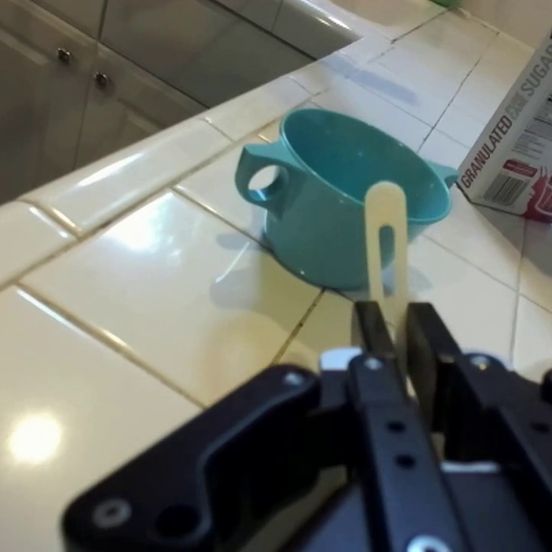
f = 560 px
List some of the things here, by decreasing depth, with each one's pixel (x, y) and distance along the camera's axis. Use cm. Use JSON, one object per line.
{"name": "white cabinet", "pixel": [126, 105], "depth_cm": 91.5}
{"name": "teal bowl with handles", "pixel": [312, 183], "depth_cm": 25.4}

